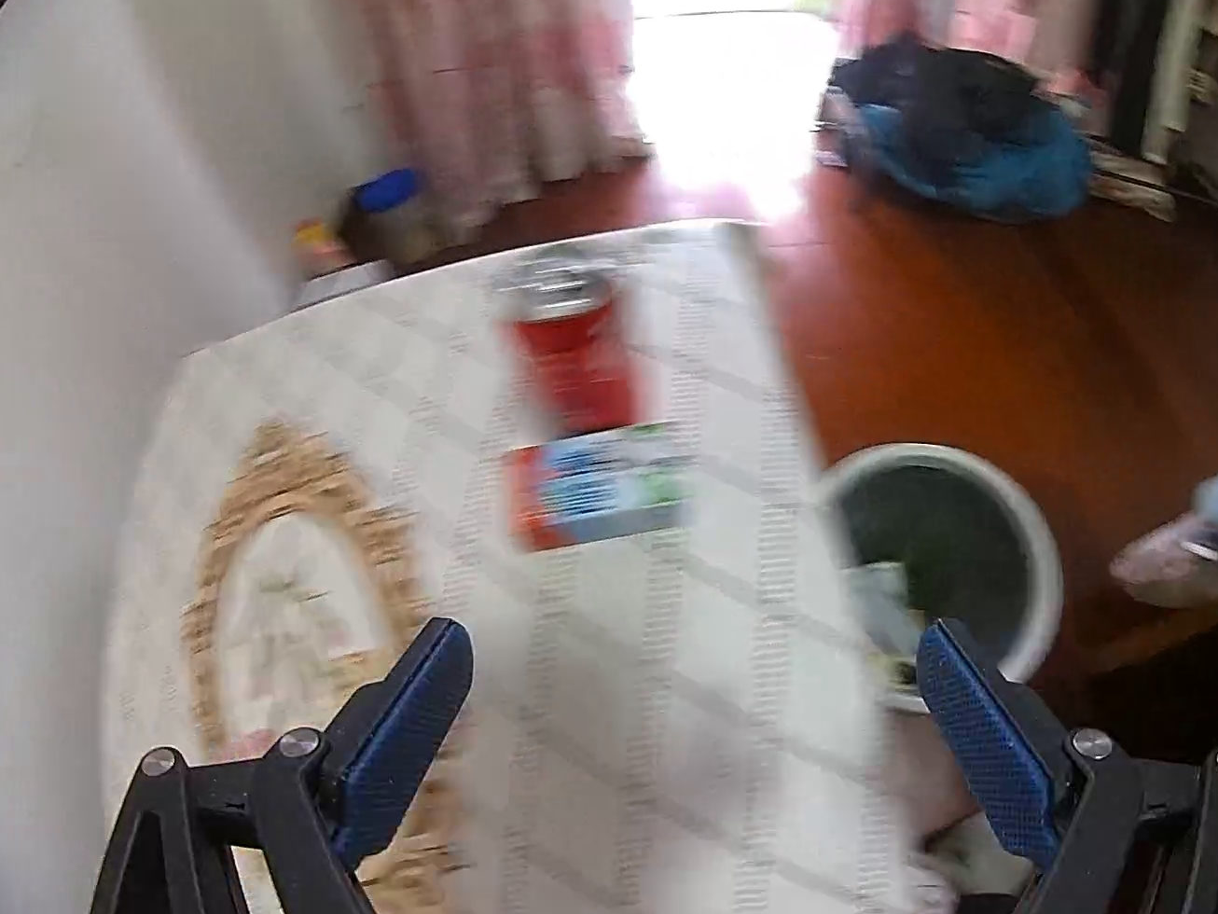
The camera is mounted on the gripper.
Does the small printed box measure wider than 5 inches across? no
will need to grip the red can, how wide is it
I need it in inches. 2.0
What's the depth to the small printed box, in inches? 11.3
How long does the small printed box measure from end to end, in inches? 3.6
